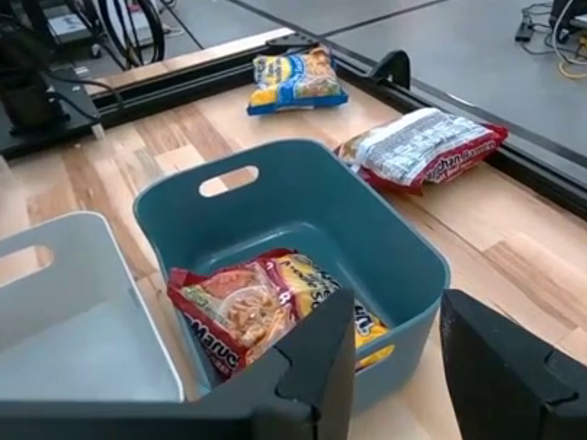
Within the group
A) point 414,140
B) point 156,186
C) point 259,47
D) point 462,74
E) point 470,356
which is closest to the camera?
point 470,356

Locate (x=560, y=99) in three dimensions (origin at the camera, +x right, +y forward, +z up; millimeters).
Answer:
(1561, 2624, 710)

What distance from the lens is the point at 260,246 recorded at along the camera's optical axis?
1.357ft

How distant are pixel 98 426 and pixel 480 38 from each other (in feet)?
13.142

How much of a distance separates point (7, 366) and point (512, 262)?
1.238 feet

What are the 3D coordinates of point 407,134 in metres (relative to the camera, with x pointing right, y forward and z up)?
(0.107, 0.438, 0.080)

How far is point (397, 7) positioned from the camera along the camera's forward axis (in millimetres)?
4317

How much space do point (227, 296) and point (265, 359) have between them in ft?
0.747

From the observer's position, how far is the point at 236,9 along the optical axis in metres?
4.824

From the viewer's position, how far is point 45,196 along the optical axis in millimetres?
543

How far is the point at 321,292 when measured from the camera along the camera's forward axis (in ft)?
0.986

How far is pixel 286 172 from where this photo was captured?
39.8cm

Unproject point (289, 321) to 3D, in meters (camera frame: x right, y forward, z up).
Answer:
(-0.001, 0.278, -0.059)

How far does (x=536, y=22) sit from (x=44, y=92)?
3.980 meters

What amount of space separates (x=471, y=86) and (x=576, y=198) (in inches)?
109.54

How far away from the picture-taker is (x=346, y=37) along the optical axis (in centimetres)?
386.2

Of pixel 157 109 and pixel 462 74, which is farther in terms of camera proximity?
pixel 462 74

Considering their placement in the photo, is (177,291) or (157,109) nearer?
(177,291)

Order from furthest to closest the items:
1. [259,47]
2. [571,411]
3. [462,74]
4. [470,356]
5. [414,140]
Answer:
[462,74]
[259,47]
[414,140]
[470,356]
[571,411]

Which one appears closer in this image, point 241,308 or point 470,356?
point 470,356

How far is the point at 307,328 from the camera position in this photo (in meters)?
0.084

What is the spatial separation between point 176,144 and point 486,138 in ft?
1.177

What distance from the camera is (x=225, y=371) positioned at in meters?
0.288
